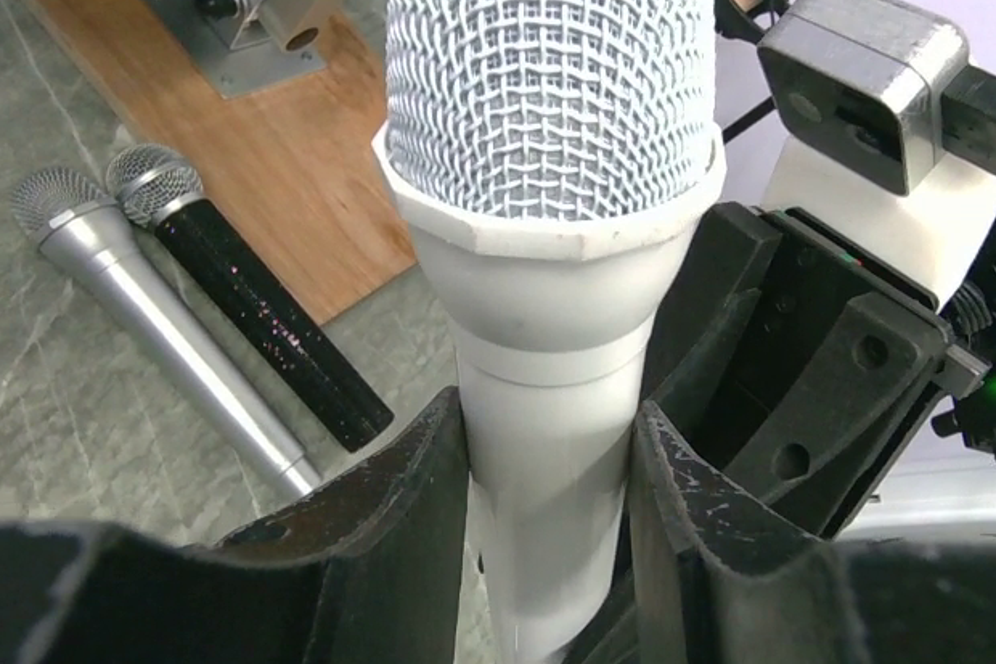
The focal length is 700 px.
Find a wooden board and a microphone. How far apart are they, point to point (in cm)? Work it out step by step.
Wooden board: at (273, 142), depth ≈ 50.8 cm
Microphone: at (155, 185), depth ≈ 40.9 cm
Difference across the image ≈ 5.8 cm
Depth difference = 50.8 − 40.9 = 9.9 cm
Distance = √(difference across the image² + depth difference²) = √(5.8² + 9.9²) = 11.5 cm
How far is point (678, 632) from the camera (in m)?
0.071
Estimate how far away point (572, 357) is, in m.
0.108
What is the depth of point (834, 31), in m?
0.152
